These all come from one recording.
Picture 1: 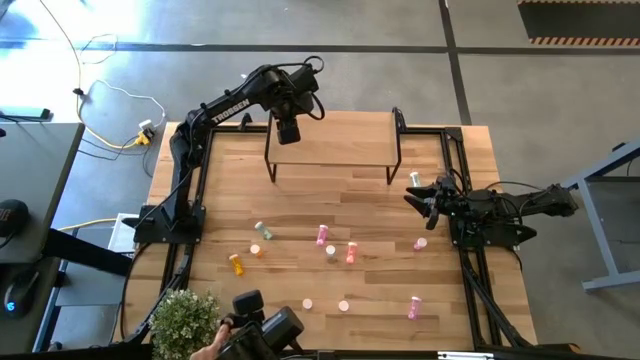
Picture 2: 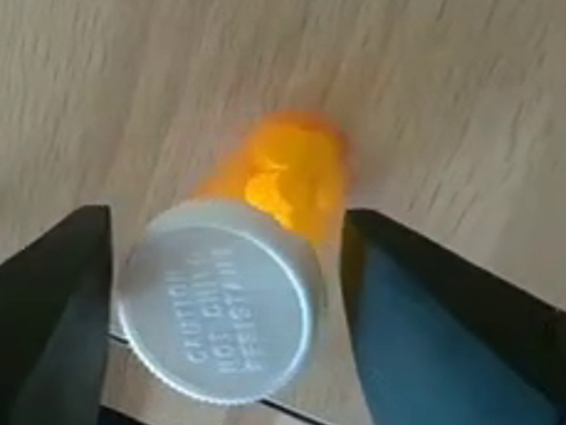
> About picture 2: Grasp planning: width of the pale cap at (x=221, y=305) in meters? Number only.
0.026
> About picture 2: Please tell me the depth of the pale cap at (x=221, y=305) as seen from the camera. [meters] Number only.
0.102
